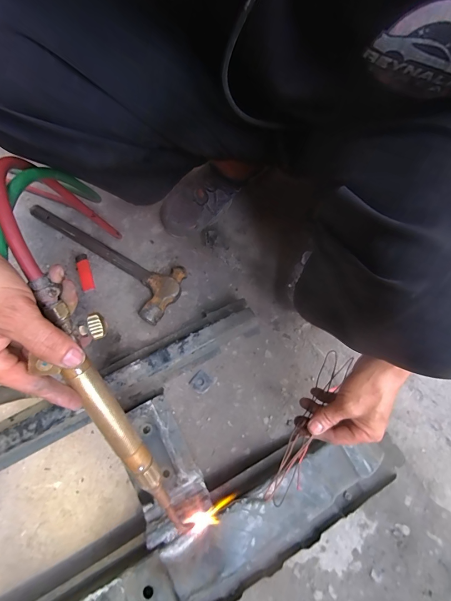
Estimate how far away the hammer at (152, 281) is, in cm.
62.1
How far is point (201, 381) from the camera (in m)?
0.565
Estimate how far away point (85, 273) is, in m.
0.623
